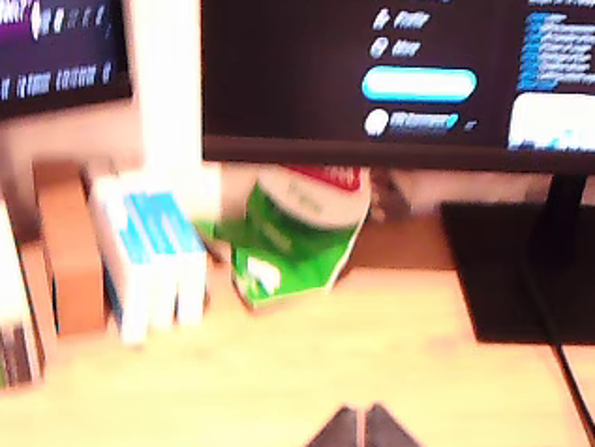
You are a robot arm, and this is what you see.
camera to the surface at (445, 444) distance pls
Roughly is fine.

48 centimetres

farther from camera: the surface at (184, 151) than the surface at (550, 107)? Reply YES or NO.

YES

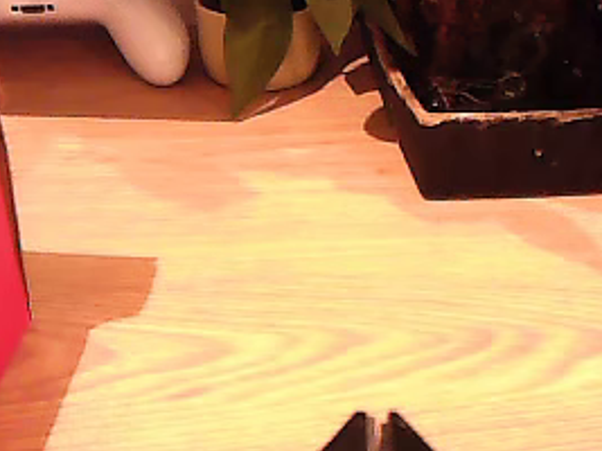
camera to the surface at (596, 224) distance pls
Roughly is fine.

43 centimetres

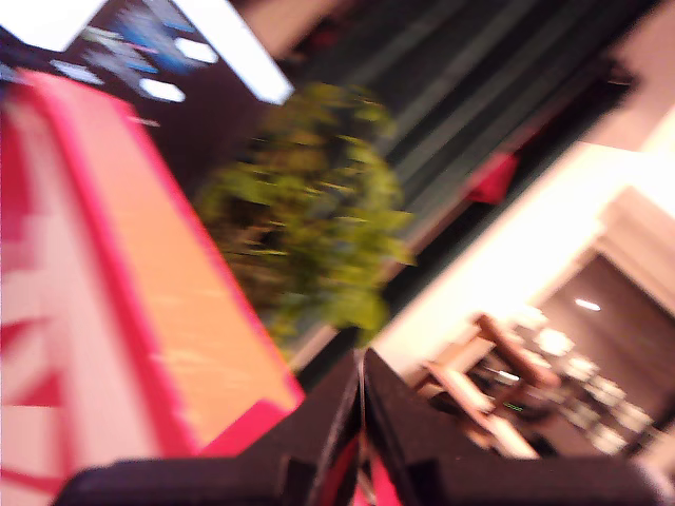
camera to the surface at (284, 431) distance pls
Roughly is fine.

9 centimetres

